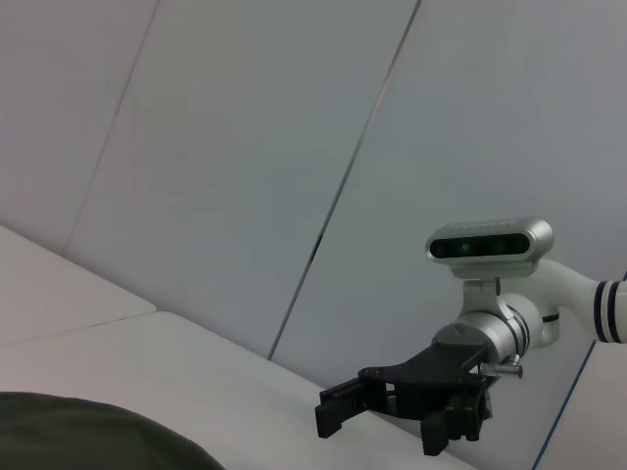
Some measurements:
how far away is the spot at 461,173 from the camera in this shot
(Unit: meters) 0.830 meters, roughly.
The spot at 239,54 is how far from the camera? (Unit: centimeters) 90.7 centimeters from the camera.
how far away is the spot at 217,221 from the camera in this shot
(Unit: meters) 0.918 meters, roughly.
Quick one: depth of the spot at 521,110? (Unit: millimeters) Roughly 812 millimeters.
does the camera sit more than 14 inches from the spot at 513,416 yes
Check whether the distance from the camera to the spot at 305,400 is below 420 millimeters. no
